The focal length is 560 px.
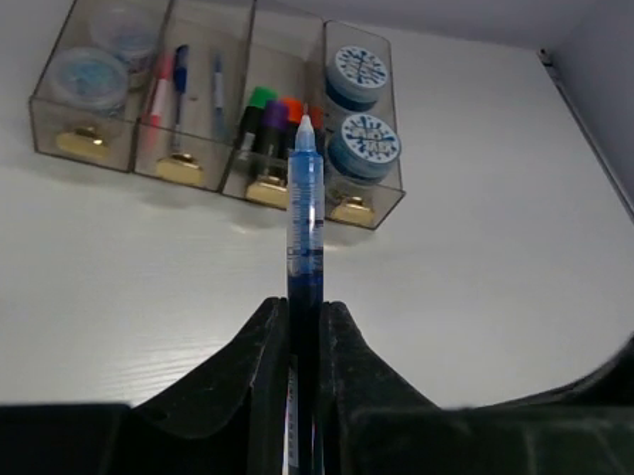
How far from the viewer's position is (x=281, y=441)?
104 mm

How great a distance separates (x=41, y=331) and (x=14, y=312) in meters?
0.024

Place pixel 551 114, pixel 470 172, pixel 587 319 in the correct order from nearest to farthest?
pixel 587 319
pixel 470 172
pixel 551 114

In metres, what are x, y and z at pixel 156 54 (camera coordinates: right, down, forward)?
(-0.149, -0.171, 0.523)

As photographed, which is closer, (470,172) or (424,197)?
(424,197)

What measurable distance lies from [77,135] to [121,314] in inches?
5.77

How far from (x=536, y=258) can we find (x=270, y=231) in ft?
1.019

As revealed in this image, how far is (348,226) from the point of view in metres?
0.546

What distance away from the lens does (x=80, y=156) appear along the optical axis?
47.3 centimetres

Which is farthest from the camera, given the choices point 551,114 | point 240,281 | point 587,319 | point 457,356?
point 551,114

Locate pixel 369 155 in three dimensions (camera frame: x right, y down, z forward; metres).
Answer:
(0.048, -0.074, 0.504)

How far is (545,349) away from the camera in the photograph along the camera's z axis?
551 mm

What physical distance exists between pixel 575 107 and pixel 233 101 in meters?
0.540

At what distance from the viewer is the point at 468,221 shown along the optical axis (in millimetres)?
610

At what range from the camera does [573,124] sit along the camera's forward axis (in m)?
0.793

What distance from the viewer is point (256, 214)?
1.689 ft

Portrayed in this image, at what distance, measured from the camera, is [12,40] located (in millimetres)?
523

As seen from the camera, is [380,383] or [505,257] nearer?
[380,383]

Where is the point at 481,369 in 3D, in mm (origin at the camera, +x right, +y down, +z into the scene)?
(154, 123, 511)

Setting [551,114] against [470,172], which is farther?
[551,114]

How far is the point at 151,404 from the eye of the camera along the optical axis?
0.080m

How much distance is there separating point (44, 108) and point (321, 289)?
0.369m

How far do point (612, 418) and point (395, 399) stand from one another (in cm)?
4.9
